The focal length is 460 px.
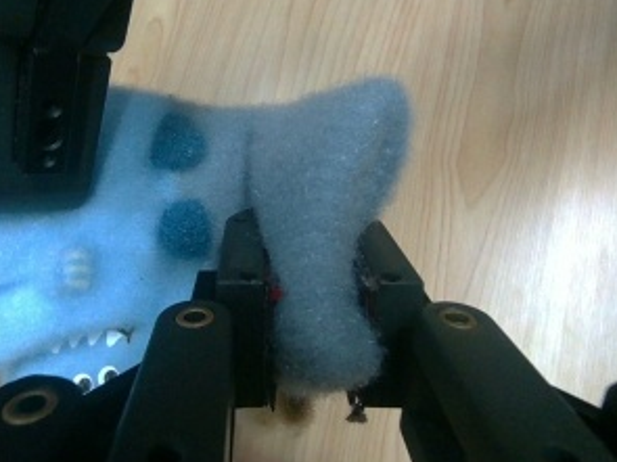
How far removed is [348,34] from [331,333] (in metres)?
0.24

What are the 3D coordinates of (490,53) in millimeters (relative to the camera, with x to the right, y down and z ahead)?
(99, -98, 262)

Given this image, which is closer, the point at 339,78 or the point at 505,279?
the point at 505,279

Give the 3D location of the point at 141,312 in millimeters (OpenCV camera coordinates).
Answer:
(-34, 17, 89)

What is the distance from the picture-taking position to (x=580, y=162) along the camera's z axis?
9.30 inches

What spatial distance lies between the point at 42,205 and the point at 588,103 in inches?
10.08

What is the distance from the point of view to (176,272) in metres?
0.09

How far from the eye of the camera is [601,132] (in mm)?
240

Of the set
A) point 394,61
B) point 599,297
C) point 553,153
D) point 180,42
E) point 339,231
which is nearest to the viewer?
point 339,231

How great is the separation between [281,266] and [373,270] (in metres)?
0.02

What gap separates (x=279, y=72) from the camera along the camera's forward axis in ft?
0.92

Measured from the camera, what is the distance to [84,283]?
0.10 m

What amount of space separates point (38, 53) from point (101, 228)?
0.03 metres

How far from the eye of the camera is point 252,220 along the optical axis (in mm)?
94

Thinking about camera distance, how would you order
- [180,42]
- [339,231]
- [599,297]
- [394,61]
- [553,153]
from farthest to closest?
1. [180,42]
2. [394,61]
3. [553,153]
4. [599,297]
5. [339,231]

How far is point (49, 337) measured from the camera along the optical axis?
0.10 meters

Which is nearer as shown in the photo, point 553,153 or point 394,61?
point 553,153

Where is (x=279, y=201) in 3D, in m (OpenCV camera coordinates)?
(-0.006, -0.006, 0.090)

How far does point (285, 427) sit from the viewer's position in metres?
0.22

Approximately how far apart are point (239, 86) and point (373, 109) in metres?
0.21

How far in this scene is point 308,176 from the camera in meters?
0.09

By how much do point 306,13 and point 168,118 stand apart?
0.751 ft

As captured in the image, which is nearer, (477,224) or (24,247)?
(24,247)
